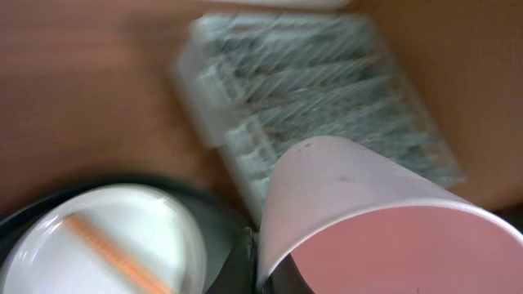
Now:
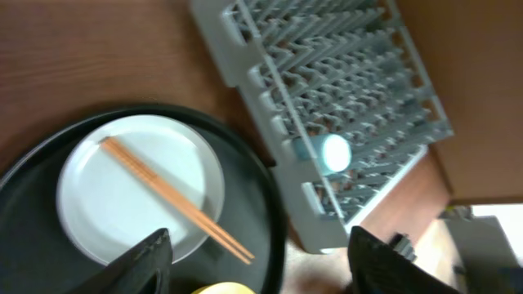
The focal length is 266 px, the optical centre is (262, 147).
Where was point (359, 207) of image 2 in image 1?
hidden
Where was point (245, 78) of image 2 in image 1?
[230, 138]
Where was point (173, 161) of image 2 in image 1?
[148, 234]
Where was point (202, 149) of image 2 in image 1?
[181, 219]
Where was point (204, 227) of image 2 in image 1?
out of view
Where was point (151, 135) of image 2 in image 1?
[123, 207]
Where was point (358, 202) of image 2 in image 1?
hidden
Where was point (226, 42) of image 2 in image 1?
[210, 101]
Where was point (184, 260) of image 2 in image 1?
out of view
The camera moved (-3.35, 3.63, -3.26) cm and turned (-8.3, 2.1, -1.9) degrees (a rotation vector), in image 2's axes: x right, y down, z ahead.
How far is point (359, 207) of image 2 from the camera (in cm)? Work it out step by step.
Match in image 1: hidden, so can't triangulate
Depth by eye ≈ 51.0 cm
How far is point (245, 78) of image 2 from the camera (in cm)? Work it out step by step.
Match in image 1: (230, 138)
Lens distortion: small
Without the rotation = (230, 138) rotated by (8.3, -2.1, 1.9) degrees = (220, 98)
Shift in x = 220 - 245 = -25 px
Pixels from centre = 220 - 262 = -42 px
Depth = (focal length * move right - pixels from centre * move ahead) / shift = (266 * (-3.35) - (-42) * (-3.26)) / (-25) = (-891.1 - 136.92) / (-25) = -1028.02 / (-25) = 41.1 cm
